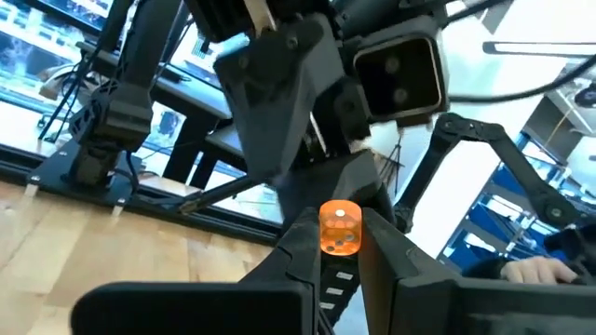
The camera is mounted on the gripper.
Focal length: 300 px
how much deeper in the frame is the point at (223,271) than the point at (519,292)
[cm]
by 41.5 cm
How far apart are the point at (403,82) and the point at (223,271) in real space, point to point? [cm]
Roughly 38.2 cm.
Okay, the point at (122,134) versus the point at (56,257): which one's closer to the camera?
The point at (56,257) is nearer the lens.
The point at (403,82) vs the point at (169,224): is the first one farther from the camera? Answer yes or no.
no
